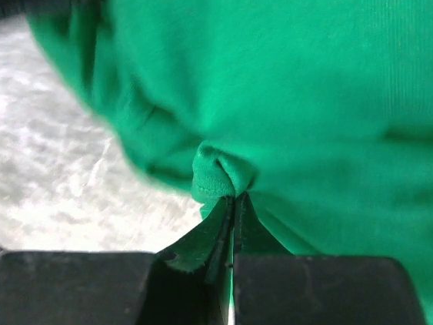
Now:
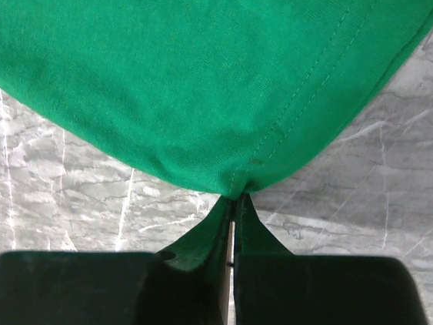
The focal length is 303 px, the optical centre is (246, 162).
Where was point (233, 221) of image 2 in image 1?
on the gripper
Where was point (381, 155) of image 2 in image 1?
out of view
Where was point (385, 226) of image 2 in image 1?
out of view
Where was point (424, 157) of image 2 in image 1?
out of view
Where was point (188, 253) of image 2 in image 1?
on the gripper
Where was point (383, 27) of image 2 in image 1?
out of view
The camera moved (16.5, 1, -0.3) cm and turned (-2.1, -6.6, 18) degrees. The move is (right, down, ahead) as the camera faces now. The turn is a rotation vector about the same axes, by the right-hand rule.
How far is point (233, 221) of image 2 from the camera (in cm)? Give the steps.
Same point in image 1: it moves with the camera, so can't triangulate
Depth ~ 10.9 cm
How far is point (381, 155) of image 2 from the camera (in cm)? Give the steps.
Same point in image 1: out of view, so can't triangulate
Depth ~ 11.9 cm
